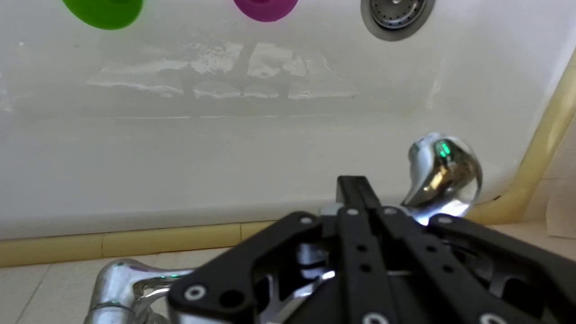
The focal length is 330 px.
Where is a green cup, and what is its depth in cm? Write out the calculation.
Position in the image: (109, 15)
Opposite edges: (74, 14), (138, 14)
Size in pixels = 138 − 74 = 64 px
True size ≈ 6.0 cm
Depth = focal length × true size / size in pixels = 330 × 6.0 / 64 = 30.9 cm
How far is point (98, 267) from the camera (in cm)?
36.1
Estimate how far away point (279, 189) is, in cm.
42.9
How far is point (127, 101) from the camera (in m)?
0.451
